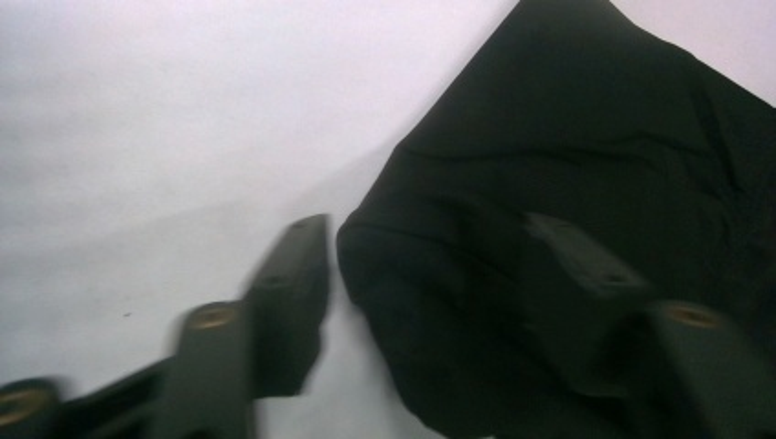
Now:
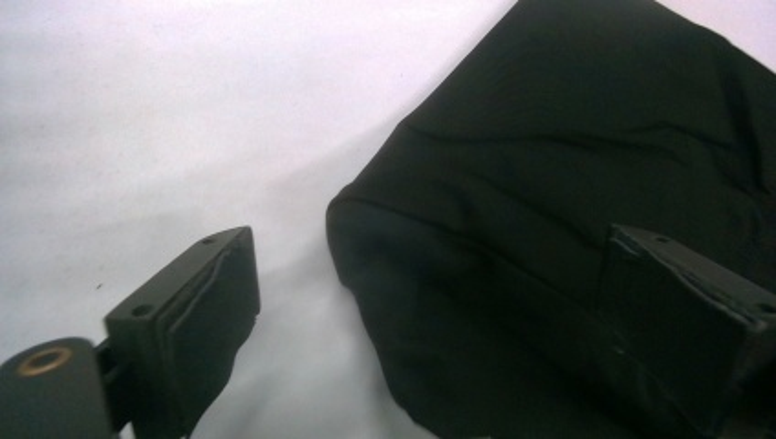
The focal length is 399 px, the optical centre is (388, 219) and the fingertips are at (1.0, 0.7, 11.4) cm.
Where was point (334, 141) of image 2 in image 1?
[337, 164]
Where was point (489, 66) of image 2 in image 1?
[482, 80]
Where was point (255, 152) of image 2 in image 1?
[264, 178]
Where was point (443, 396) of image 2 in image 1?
[451, 401]
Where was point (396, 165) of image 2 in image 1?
[397, 185]
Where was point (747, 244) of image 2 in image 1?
[720, 245]
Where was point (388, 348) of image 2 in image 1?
[398, 358]
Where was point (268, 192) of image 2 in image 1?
[277, 219]
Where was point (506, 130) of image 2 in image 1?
[498, 144]
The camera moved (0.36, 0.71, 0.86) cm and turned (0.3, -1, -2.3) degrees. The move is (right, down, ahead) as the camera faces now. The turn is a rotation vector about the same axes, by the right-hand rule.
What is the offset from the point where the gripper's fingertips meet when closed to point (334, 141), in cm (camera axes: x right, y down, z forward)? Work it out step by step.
In image 1: (337, 164)
Lens distortion: small
Without the rotation = (337, 164) rotated by (-0.3, 1, 2.3) degrees = (346, 164)
Disparity in y = 164 − 141 = 23 px
Pixels from centre = 164 − 219 = -55 px
Depth = (focal length × move down − pixels from centre × move ahead) ÷ disparity = (399 × 0.71 − (-55) × 0.86) ÷ 23 = (283.29 − (-47.3)) ÷ 23 = 330.59 ÷ 23 = 14.4 cm
Right of the camera = (x − centre x) × depth ÷ focal length = (334 − 388) × 14.4 ÷ 399 = -1.9 cm
Down from the camera = (y − centre y) × depth ÷ focal length = (141 − 219) × 14.4 ÷ 399 = -2.8 cm
Offset = (right, down, depth) − fingertips = (-1.9, -2.8, 14.4) − (1.0, 0.7, 11.4) = (-2.9, -3.5, 3.0) cm
If I closed now, would that point be between the fingertips? no
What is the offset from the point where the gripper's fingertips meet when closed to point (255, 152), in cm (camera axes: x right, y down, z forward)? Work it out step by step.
In image 1: (264, 178)
Lens distortion: small
Without the rotation = (264, 178) rotated by (-0.3, 1, 2.3) degrees = (273, 176)
Disparity in y = 176 − 152 = 24 px
Pixels from centre = 176 − 219 = -43 px
Depth = (focal length × move down − pixels from centre × move ahead) ÷ disparity = (399 × 0.71 − (-43) × 0.86) ÷ 24 = (283.29 − (-36.98)) ÷ 24 = 320.27 ÷ 24 = 13.3 cm
Right of the camera = (x − centre x) × depth ÷ focal length = (255 − 388) × 13.3 ÷ 399 = -4.4 cm
Down from the camera = (y − centre y) × depth ÷ focal length = (152 − 219) × 13.3 ÷ 399 = -2.2 cm
Offset = (right, down, depth) − fingertips = (-4.4, -2.2, 13.3) − (1.0, 0.7, 11.4) = (-5.4, -2.9, 1.9) cm
If I closed now, would that point be between the fingertips? no
